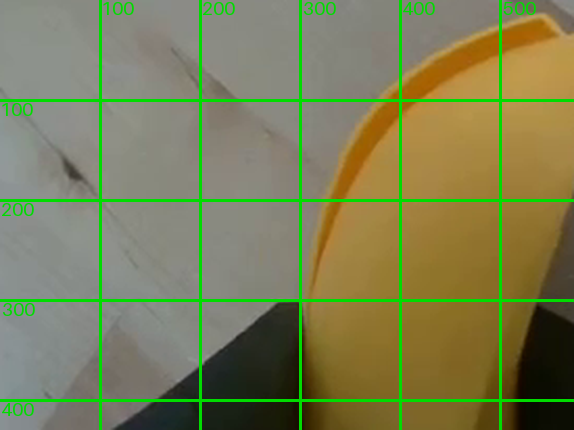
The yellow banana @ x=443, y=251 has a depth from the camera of 0.081 m.
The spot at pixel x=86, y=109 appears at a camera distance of 0.132 m.
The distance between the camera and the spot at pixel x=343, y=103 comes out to 0.113 m.
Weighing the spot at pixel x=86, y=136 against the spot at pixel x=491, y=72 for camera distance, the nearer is the spot at pixel x=491, y=72.
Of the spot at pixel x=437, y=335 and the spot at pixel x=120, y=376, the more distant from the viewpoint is the spot at pixel x=120, y=376.
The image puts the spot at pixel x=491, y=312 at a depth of 0.081 m.
